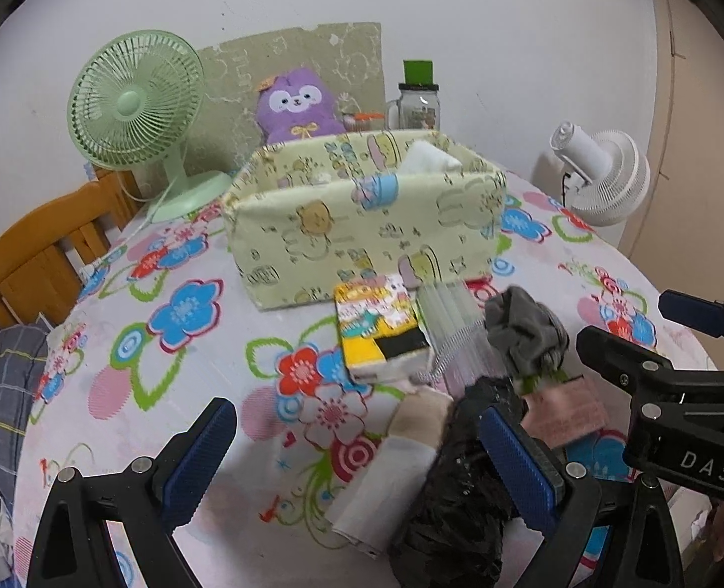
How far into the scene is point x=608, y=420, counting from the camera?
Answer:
Point x=608, y=420 sits about 14.1 cm away.
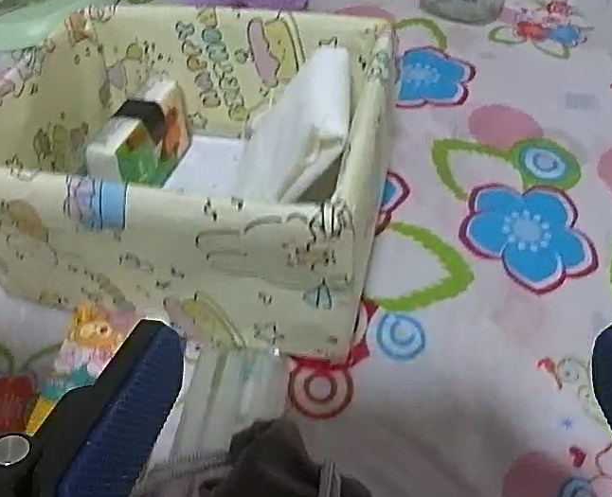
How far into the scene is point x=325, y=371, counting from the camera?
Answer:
Point x=325, y=371 sits about 26.3 cm away.
